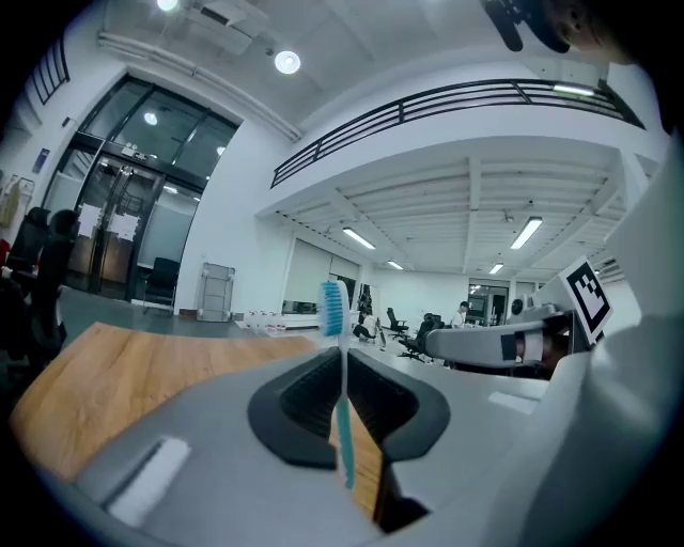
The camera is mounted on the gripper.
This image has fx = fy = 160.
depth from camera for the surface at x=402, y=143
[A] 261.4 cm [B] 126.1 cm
B
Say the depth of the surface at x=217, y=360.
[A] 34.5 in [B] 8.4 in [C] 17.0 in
C
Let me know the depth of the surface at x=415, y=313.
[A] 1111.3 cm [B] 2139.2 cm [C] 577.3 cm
C
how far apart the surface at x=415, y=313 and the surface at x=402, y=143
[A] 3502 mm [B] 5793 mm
B
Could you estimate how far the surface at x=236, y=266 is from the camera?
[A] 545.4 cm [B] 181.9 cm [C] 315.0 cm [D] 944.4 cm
C
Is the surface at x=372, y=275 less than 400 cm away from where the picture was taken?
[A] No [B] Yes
A
